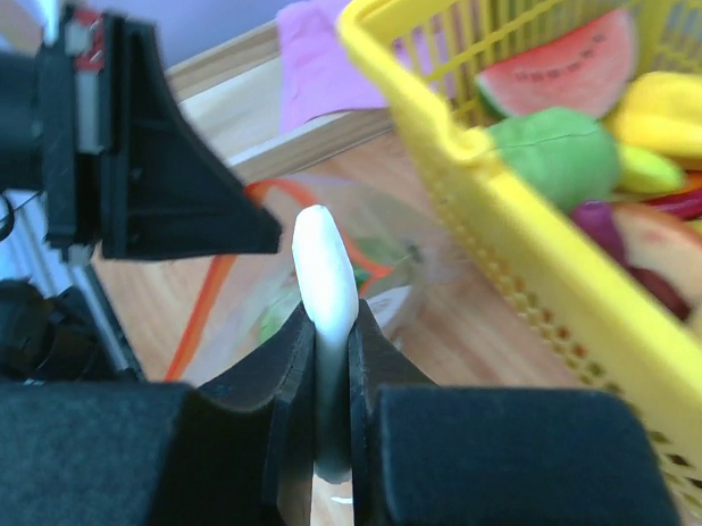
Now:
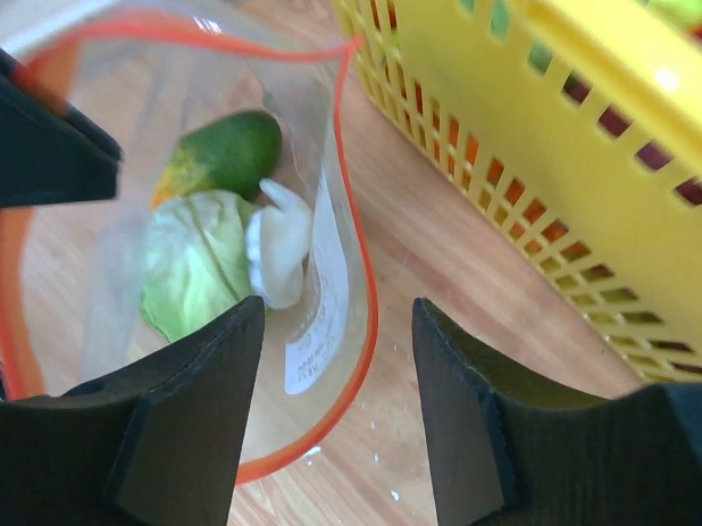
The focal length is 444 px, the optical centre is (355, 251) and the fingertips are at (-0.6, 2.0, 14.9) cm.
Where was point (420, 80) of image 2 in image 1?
[467, 216]
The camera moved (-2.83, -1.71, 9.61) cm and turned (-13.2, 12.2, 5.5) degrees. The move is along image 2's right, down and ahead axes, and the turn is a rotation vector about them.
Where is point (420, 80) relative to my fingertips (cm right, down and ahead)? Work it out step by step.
In image 1: (467, 216)
Lens distortion: small
Without the rotation = (467, 216) rotated by (13.2, -12.2, -5.5) degrees = (364, 105)
Disparity in x = 364 - 420 = -56 px
Pixels from centre = 364 - 355 = 9 px
Depth = (focal length * move right - pixels from centre * move ahead) / disparity = (444 * (-2.83) - 9 * 9.61) / (-56) = (-1256.52 - 86.49) / (-56) = -1343.01 / (-56) = 24.0 cm
Right of the camera = (x - centre x) * depth / focal length = (420 - 355) * 24.0 / 444 = 3.5 cm
Down from the camera = (y - centre y) * depth / focal length = (80 - 251) * 24.0 / 444 = -9.2 cm
From the fingertips = (right, down, depth) - fingertips = (3.5, -9.2, 24.0) - (-0.6, 2.0, 14.9) = (4.1, -11.2, 9.1) cm
Would the fingertips close on that exact spot? no
